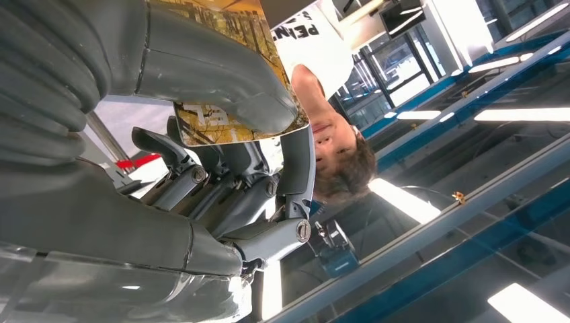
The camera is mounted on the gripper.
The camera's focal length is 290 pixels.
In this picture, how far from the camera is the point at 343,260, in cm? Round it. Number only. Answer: 228
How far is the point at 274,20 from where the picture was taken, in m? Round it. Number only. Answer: 0.34
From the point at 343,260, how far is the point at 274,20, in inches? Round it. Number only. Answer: 87
